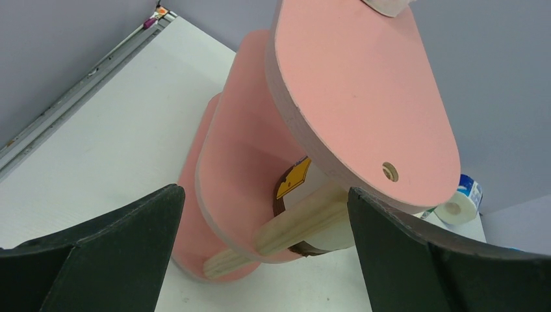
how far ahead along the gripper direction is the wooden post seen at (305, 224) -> ~18mm.
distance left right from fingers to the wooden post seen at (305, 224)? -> Right 30mm.
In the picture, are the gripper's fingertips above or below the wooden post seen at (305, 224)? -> Above.
